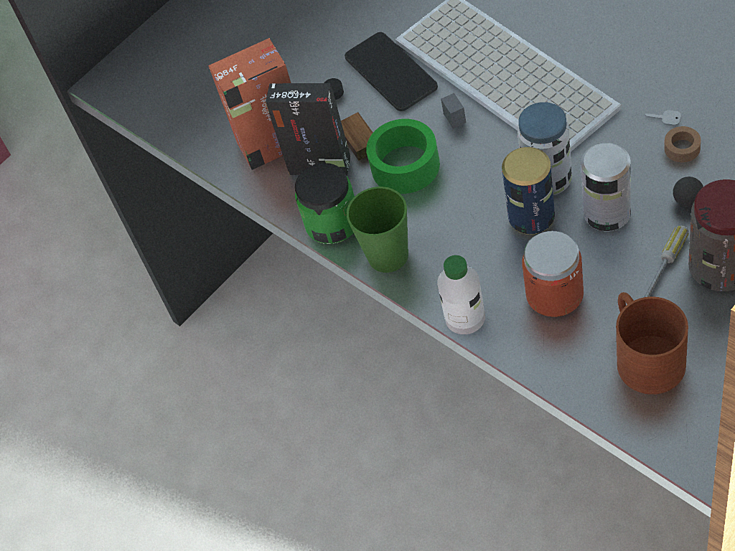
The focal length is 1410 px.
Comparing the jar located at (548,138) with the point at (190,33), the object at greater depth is the point at (190,33).
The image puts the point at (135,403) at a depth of 9 ft.
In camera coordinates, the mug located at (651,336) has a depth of 6 ft.
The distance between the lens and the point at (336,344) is 9 ft.
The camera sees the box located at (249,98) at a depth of 7 ft.
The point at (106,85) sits 7 ft from the camera.
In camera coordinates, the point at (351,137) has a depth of 7 ft.
